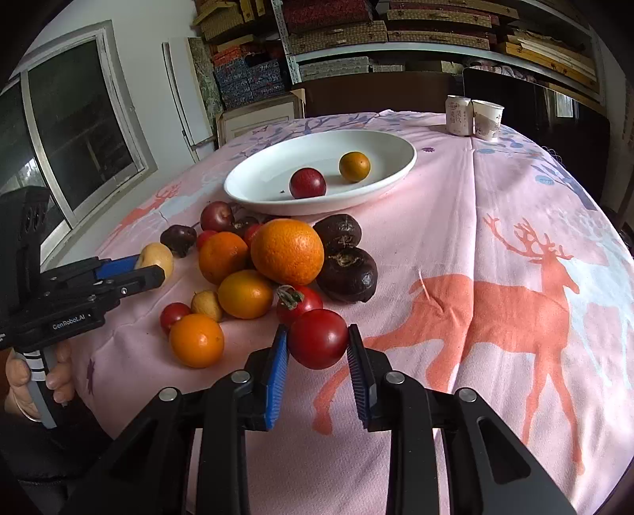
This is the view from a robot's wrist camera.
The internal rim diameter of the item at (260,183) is 24.8 cm.
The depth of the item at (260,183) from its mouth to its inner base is 3.0 cm.
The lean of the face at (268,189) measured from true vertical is 88°.
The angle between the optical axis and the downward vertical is 49°.
